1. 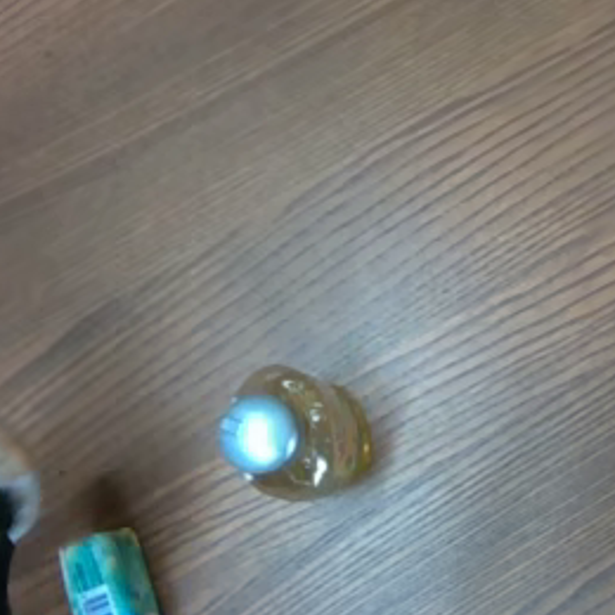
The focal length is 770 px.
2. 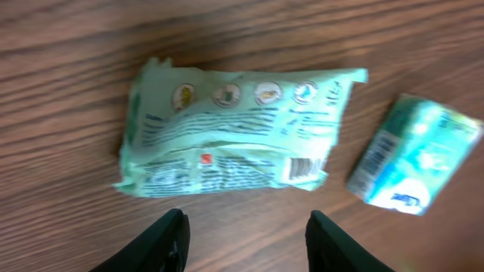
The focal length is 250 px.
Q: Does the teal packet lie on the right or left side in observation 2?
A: right
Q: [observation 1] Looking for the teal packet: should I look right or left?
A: left
